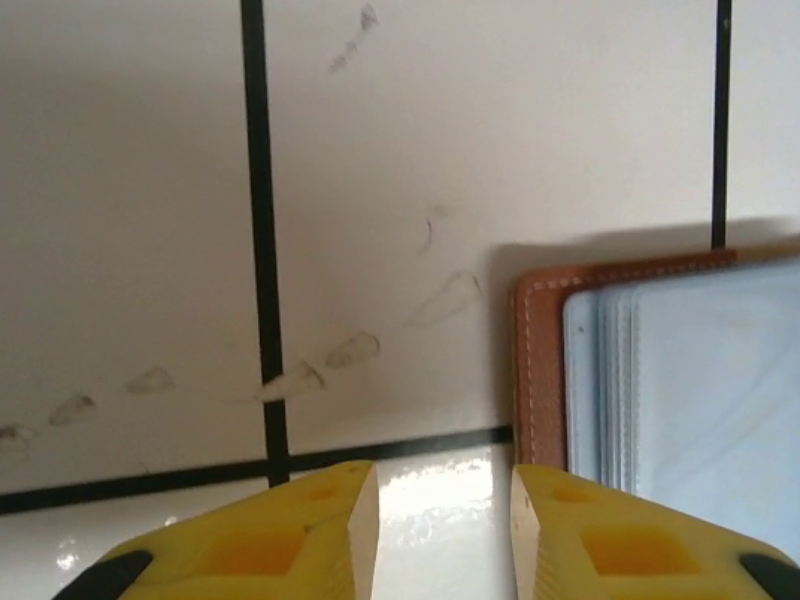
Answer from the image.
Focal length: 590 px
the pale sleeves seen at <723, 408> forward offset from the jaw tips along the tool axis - 2.9 centimeters
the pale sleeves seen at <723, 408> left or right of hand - right
